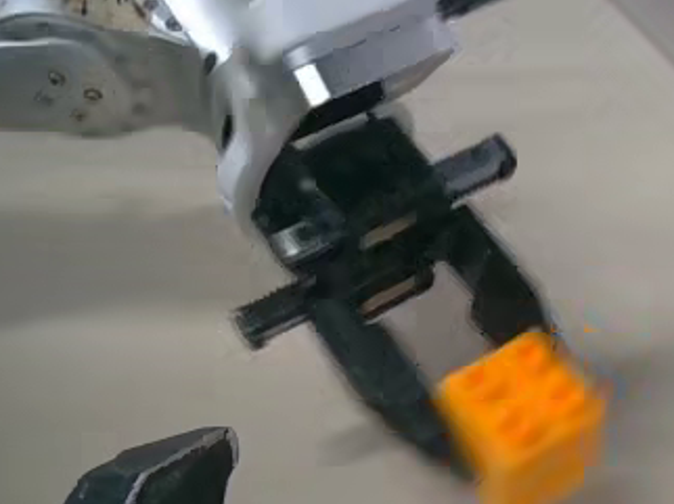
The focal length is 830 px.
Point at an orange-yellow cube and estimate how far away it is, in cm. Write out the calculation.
Pixel: (522, 413)
Edge pixels: (468, 459), (593, 390)
Size in pixels = √((593 − 468)² + (459 − 390)²) = 143 px
Actual size ≈ 3.8 cm
Depth = focal length × actual size / size in pixels = 830 × 3.8 / 143 = 22.1 cm
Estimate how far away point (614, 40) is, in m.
0.475
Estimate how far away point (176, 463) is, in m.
0.084
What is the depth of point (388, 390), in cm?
22.4
